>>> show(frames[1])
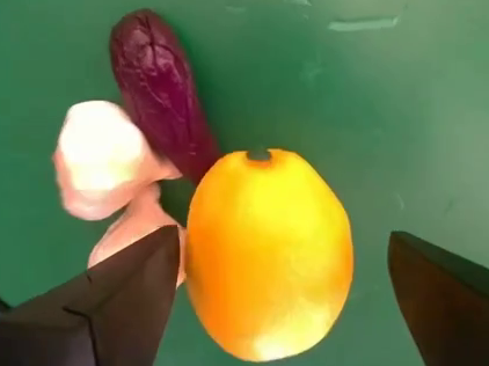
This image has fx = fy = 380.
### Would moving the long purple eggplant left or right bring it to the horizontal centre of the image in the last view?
right

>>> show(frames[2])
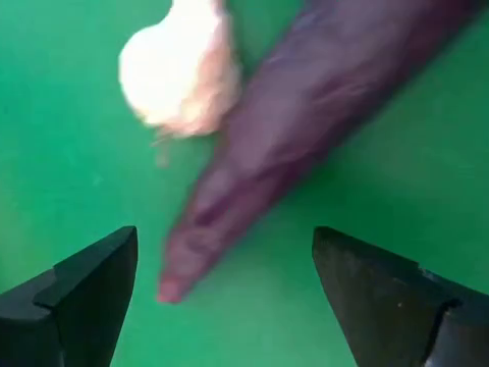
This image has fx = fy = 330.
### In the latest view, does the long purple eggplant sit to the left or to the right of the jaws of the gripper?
right

